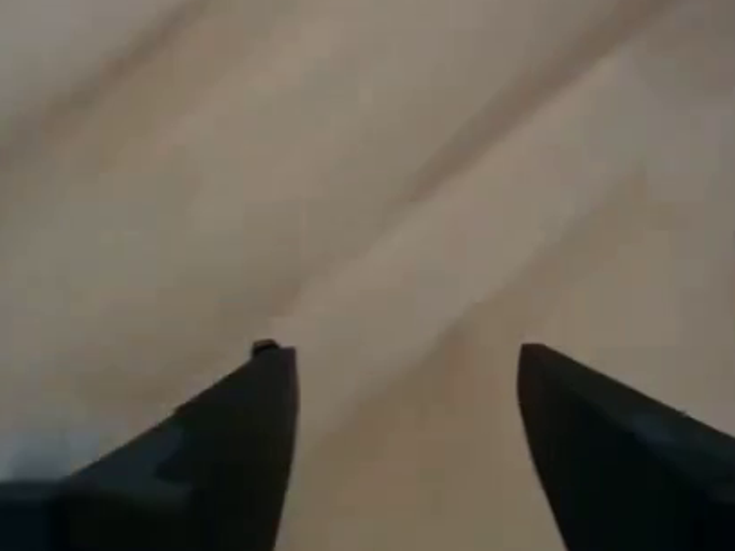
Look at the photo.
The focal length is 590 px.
> Tell me how far into the scene the spot at pixel (177, 125) sits, measured from the camera. Report lengths in centimetres. Return JSON.
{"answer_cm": 24.6}
> Say the depth of the spot at pixel (240, 229). Report lengths in centimetres. Return JSON.
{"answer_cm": 24.1}
> How far back from the lens is the spot at pixel (723, 29)? Report lengths in centimetres. Return JSON.
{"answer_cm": 24.8}
